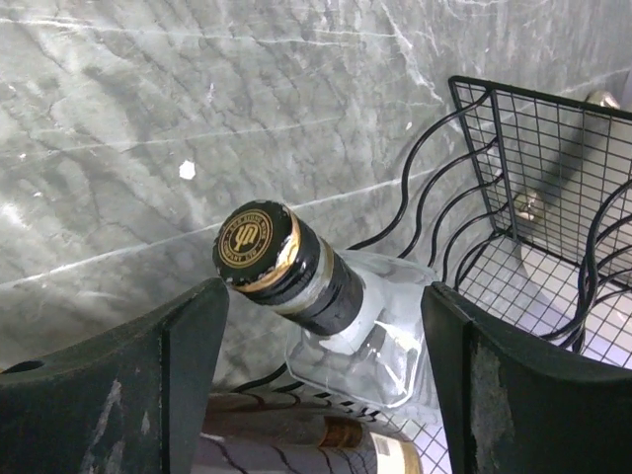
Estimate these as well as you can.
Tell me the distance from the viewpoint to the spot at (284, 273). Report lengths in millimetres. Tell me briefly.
Its depth is about 118 millimetres.

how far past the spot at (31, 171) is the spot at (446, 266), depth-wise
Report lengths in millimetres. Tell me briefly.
About 220 millimetres further away.

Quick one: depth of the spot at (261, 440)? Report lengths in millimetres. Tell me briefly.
Around 188 millimetres.

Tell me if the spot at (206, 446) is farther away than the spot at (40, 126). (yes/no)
yes

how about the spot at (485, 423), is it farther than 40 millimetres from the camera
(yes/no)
yes

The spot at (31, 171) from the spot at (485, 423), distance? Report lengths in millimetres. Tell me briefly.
Best guess: 140 millimetres.

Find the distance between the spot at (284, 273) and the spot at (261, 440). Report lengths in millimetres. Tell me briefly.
It comes to 107 millimetres.

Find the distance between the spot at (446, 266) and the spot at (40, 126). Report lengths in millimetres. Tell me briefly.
Roughly 299 millimetres.

